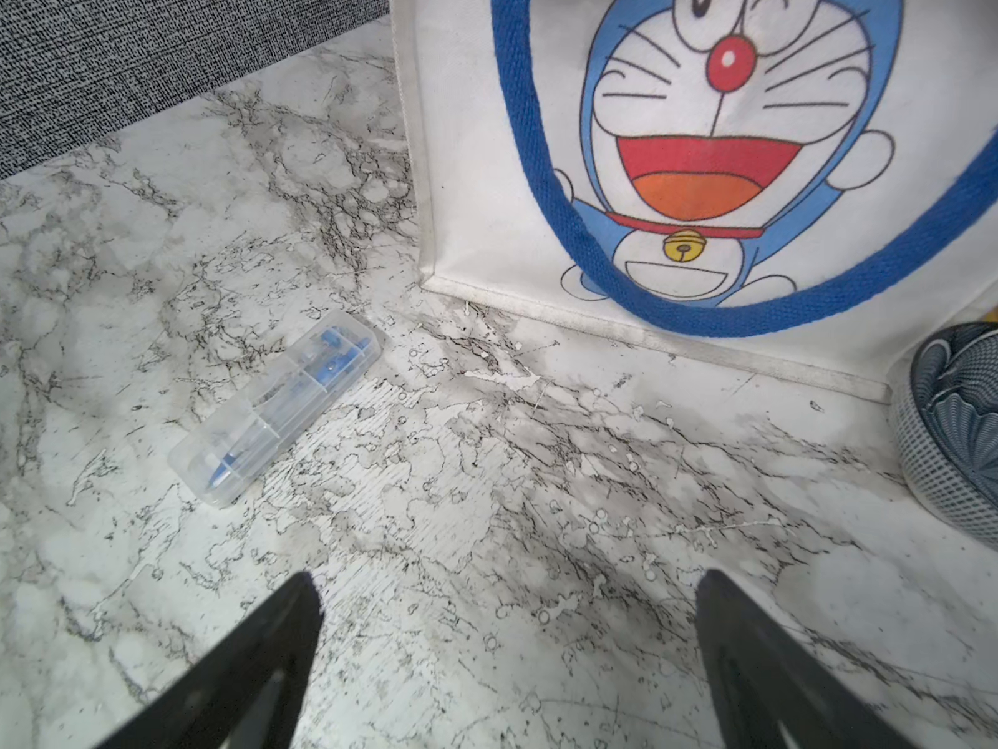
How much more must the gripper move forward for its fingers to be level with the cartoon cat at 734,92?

About 12.8 cm

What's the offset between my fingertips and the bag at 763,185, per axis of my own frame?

Right by 11.2 cm, up by 7.1 cm, forward by 13.6 cm

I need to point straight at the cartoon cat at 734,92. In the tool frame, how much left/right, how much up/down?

Right by 8.8 cm, up by 10.3 cm

